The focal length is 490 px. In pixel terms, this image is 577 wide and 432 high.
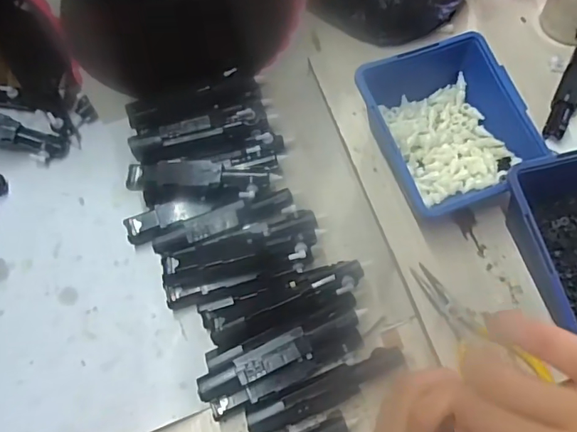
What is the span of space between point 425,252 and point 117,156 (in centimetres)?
29.5

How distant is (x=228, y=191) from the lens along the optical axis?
0.410 metres

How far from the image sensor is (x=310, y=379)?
0.356 metres

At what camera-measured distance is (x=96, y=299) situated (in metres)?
0.407

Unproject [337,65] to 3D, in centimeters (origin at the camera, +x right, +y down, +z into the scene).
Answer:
(4.8, -14.8, 47.7)

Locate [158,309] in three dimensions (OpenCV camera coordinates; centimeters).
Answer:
(-10.6, 7.6, 39.8)

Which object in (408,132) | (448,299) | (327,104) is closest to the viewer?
(448,299)

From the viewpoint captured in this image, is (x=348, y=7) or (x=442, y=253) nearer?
(x=442, y=253)

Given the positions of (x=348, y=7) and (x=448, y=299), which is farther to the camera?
(x=348, y=7)

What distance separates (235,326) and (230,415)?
0.068 metres

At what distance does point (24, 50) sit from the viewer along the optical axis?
479 mm

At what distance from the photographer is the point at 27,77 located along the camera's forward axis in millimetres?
483

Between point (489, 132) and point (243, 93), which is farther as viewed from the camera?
point (243, 93)

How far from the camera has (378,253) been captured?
1.345 feet

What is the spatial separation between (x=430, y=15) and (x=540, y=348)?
1.240ft

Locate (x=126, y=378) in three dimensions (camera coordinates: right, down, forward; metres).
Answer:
(-0.123, 0.124, 0.375)

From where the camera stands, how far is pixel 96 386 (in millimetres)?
374

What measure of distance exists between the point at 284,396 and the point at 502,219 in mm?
231

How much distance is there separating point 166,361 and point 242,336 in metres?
0.067

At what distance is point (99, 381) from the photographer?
37.6 cm

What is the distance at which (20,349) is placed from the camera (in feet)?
1.270

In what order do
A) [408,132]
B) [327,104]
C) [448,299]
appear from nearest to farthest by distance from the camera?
[448,299] → [408,132] → [327,104]

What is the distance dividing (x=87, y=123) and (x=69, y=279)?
15.8 cm
